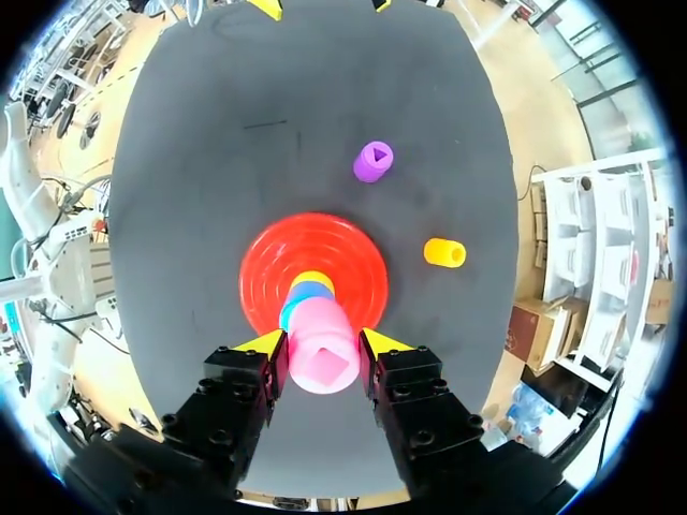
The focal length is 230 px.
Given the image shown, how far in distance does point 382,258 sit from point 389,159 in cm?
11.4

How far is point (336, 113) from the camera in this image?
24.6 cm

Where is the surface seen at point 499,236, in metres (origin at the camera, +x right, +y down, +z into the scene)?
(0.244, -0.021, 0.262)

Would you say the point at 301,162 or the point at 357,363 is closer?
the point at 357,363

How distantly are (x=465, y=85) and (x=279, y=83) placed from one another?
0.937ft

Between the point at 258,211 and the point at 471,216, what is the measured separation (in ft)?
0.899

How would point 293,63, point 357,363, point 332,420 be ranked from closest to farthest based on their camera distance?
point 357,363 < point 293,63 < point 332,420

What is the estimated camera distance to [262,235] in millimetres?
237

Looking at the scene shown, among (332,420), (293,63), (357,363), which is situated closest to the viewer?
(357,363)

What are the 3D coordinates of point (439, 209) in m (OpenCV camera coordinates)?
(0.136, -0.052, 0.259)

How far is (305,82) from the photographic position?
0.241m

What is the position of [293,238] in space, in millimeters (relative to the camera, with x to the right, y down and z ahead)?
(-39, -13, 235)

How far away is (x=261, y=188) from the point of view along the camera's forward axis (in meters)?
0.253

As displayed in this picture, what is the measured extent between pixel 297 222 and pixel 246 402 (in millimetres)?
194

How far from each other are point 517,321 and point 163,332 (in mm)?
1599

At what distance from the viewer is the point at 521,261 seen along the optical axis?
1.040 meters

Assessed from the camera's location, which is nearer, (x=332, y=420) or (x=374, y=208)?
(x=374, y=208)

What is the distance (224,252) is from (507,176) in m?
0.415

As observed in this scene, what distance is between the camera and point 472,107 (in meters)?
0.244

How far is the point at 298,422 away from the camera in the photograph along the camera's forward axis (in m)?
0.284

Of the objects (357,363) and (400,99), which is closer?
(357,363)

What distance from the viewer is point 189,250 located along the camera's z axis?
0.845 feet

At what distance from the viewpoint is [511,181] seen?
0.255 metres
